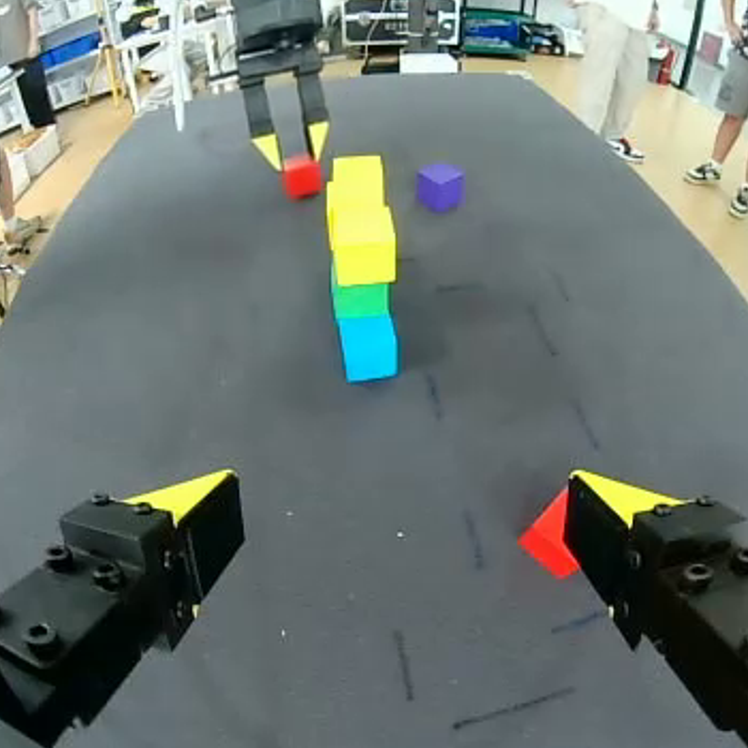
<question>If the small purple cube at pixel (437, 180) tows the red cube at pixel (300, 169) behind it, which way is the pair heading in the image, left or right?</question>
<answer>right</answer>
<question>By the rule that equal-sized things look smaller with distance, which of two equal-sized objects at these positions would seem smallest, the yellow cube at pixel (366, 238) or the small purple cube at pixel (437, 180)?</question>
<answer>the small purple cube</answer>
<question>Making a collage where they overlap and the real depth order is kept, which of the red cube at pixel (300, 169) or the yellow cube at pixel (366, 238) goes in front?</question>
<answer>the yellow cube</answer>
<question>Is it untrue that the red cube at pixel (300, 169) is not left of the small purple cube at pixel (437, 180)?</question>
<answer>yes</answer>
